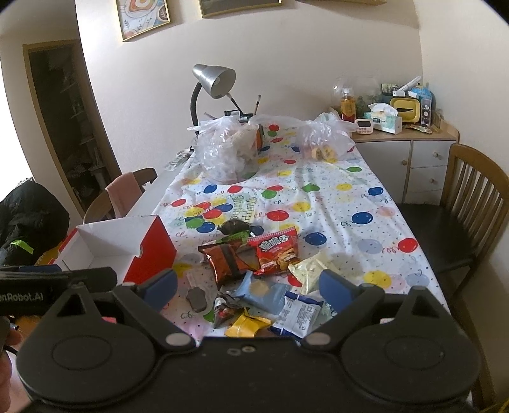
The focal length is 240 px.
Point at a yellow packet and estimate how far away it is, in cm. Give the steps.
Position in the image: (308, 270)
Edge pixels: (297, 279), (332, 263)
Apparent size = √((332 - 297)² + (279 - 263)²) = 38 px
Real size ≈ 6.3 cm
Depth = focal length × real size / apparent size = 240 × 6.3 / 38 = 39.8 cm
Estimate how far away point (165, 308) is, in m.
0.39
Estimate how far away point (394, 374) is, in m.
0.04
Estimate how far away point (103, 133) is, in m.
2.30
